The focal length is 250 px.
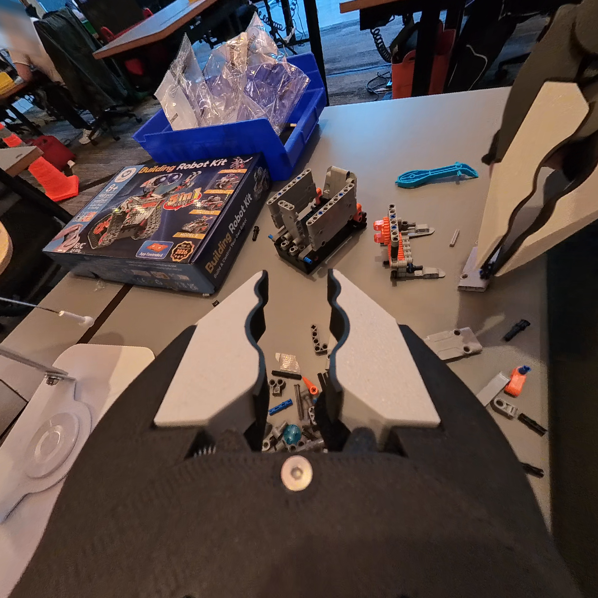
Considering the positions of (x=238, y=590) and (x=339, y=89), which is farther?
(x=339, y=89)

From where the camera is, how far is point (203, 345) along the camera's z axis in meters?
0.08

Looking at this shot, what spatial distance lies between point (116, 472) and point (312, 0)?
1.60 meters

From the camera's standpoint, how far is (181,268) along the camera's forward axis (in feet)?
0.99

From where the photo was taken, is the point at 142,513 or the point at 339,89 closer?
the point at 142,513

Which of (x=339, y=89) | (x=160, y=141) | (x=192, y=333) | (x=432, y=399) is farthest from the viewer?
(x=339, y=89)

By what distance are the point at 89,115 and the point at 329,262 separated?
4856 mm

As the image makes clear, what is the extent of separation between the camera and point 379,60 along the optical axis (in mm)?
2273

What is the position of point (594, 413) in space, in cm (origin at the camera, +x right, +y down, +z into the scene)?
(19.6, 7.6, 16.7)

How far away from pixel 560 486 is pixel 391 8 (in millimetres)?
1722

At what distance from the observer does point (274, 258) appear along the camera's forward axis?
1.119 feet

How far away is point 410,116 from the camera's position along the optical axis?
0.44m

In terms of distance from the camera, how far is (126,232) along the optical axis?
1.178ft

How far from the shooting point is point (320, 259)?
312mm

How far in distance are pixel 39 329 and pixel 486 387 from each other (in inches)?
23.18

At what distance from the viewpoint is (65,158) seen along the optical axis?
2.91 metres

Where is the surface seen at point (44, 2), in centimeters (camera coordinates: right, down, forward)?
(-402.4, -469.3, 396.5)
